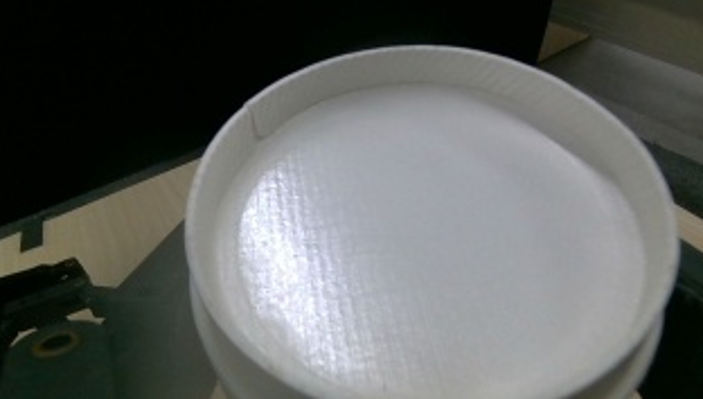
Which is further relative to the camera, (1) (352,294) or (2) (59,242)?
(2) (59,242)

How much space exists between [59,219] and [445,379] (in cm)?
55.3

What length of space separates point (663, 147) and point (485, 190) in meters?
1.645

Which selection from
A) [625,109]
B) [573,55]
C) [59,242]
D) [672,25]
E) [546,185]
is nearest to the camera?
[546,185]

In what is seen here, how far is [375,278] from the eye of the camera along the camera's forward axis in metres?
0.072

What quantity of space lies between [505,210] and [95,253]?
0.479 meters

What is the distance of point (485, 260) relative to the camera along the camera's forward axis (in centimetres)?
7.2

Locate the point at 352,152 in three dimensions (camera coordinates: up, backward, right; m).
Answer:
(0.008, -0.087, 0.000)

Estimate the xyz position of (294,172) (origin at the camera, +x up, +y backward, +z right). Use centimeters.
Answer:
(0.5, -8.5, -1.0)

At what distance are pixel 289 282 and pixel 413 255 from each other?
0.019 m

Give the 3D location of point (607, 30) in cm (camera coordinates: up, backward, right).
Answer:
(47.5, -134.9, 71.9)

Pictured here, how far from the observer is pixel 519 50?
4.185 feet

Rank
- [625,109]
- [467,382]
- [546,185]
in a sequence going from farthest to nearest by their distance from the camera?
[625,109], [546,185], [467,382]

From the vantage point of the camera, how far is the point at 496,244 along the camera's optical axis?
0.074 metres

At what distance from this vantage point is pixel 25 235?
0.503 m

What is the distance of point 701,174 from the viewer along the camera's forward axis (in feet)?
4.452

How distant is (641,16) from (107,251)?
4.532 ft

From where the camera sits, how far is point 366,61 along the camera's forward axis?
9.6 centimetres

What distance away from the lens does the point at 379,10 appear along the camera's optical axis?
1.010 meters

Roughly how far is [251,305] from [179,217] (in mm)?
455

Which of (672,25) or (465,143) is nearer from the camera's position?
(465,143)

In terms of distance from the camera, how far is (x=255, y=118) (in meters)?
0.087

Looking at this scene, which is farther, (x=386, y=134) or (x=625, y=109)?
(x=625, y=109)
